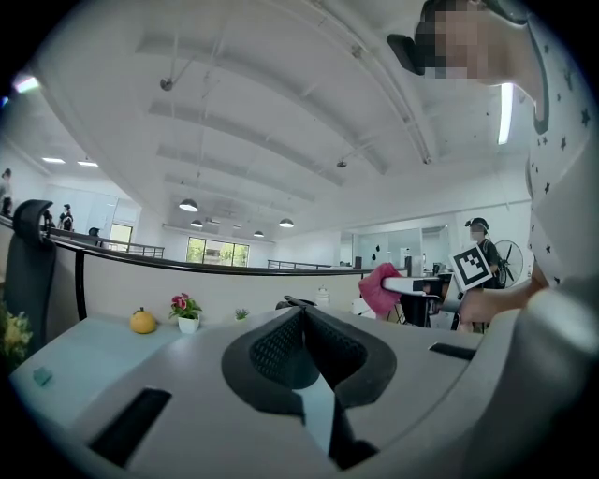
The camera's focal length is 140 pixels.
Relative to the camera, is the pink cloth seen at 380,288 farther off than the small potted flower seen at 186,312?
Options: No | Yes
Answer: No
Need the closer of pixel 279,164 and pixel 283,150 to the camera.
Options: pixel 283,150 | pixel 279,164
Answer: pixel 283,150
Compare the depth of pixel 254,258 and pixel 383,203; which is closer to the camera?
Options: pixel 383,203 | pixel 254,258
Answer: pixel 383,203
